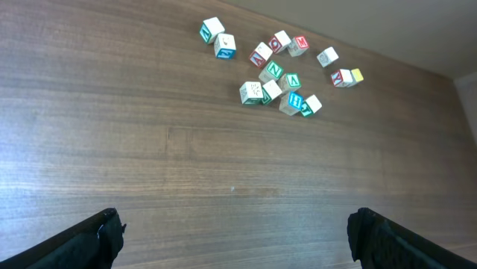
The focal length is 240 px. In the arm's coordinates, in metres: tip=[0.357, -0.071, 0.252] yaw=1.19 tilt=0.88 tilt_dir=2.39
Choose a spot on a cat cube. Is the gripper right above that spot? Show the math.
Cat cube: pixel (224, 45)
Spot straight below the gripper: (158, 220)
Offset right in the picture ≈ 0.075 m
Offset up in the picture ≈ 0.289 m
Picture right, in the arm's axes = (cos(yaw), sin(yaw)) = (cos(1.19), sin(1.19)) = (0.372, 0.928)
Picture up, in the arm's axes = (-sin(yaw), cos(yaw)) = (-0.928, 0.372)
Move = offset right × picture right + offset up × picture up = 0.075 × (0.372, 0.928) + 0.289 × (-0.928, 0.372) = (-0.240, 0.177) m
New position = tip + move = (0.357, -0.071) + (-0.240, 0.177) = (0.117, 0.106) m
Length of the move = √((-0.240)² + 0.177²) = 0.298 m
Lined up (within 0.02 m)? 0.298 ≥ 0.02, so no
